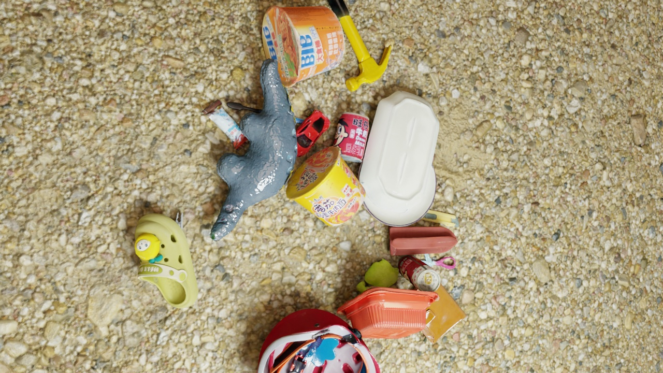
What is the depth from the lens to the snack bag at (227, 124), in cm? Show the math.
Opposite edges: (209, 104), (244, 143)
Actual size parallel to the image plane ~ 10.3 cm
Apparent size = sqrt((244 - 209)**2 + (143 - 104)**2) = 52 px
Focal length ~ 480 px
Distance = focal length * actual size / apparent size = 480 * 10.3 / 52 = 95.1 cm
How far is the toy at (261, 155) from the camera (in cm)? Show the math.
Opposite edges: (284, 87), (214, 240)
Actual size parallel to the image plane ~ 32.4 cm
Apparent size = sqrt((284 - 214)**2 + (240 - 87)**2) = 168 px
Distance = focal length * actual size / apparent size = 480 * 32.4 / 168 = 92.6 cm
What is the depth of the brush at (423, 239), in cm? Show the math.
Opposite edges: (389, 241), (456, 239)
Actual size parallel to the image plane ~ 14.7 cm
Apparent size = sqrt((456 - 389)**2 + (241 - 239)**2) = 67 px
Distance = focal length * actual size / apparent size = 480 * 14.7 / 67 = 105.3 cm
